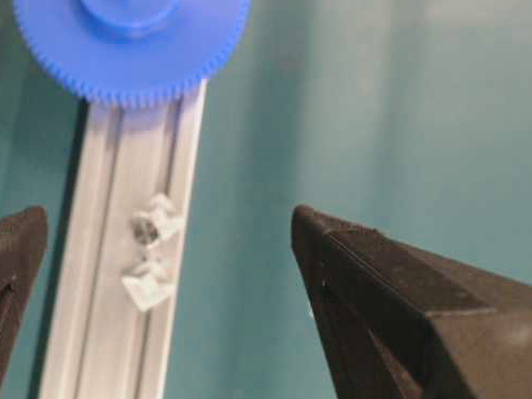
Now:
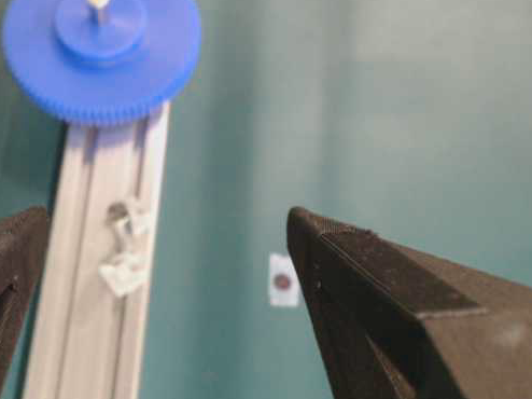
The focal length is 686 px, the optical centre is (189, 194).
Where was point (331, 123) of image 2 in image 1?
[392, 104]
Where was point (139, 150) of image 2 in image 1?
[171, 136]
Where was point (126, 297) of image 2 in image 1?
[151, 312]
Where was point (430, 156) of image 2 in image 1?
[504, 150]
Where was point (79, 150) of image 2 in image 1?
[101, 132]
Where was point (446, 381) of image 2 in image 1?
on the gripper
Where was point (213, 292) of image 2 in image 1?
[247, 303]
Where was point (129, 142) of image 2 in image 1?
[160, 126]
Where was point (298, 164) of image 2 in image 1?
[352, 154]
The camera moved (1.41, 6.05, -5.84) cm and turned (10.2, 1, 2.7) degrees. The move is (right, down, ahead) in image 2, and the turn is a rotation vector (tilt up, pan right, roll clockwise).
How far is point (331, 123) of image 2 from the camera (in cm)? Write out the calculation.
Same point in image 1: (392, 104)
Lens distortion: small
With the camera's turn undone = (392, 104) rotated by (-10.2, -1, -2.7) degrees = (376, 218)
Shift in y = 218 − 123 = 95 px
Pixels from centre = 218 − 194 = 24 px
Depth = (focal length × move down − pixels from centre × move ahead) / shift = (686 × 6.05 − 24 × (-5.84)) / 95 = (4150.3 − (-140.16)) / 95 = 4290.46 / 95 = 45.2 cm
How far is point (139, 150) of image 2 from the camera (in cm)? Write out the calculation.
Same point in image 1: (171, 136)
Lens distortion: small
With the camera's turn undone = (171, 136) rotated by (-10.2, -1, -2.7) degrees = (159, 260)
Shift in y = 260 − 150 = 110 px
Pixels from centre = 260 − 194 = 66 px
Depth = (focal length × move down − pixels from centre × move ahead) / shift = (686 × 6.05 − 66 × (-5.84)) / 110 = (4150.3 − (-385.44)) / 110 = 4535.74 / 110 = 41.2 cm
